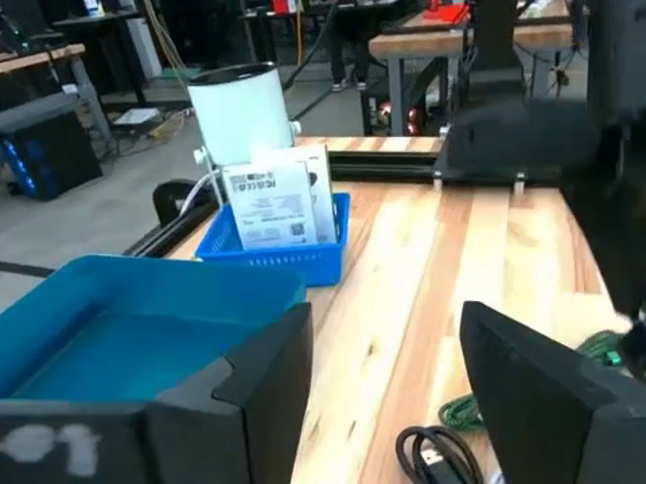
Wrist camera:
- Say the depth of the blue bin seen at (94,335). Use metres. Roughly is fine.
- About 0.45 metres from the camera.
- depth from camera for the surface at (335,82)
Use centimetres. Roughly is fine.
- I'd say 451 centimetres.
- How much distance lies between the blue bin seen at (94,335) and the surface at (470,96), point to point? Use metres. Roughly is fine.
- That's roughly 0.49 metres.
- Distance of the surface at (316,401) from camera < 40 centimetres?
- Yes.
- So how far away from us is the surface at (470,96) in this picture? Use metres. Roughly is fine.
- Around 0.52 metres.
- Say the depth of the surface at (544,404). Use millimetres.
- It's 67 millimetres away.
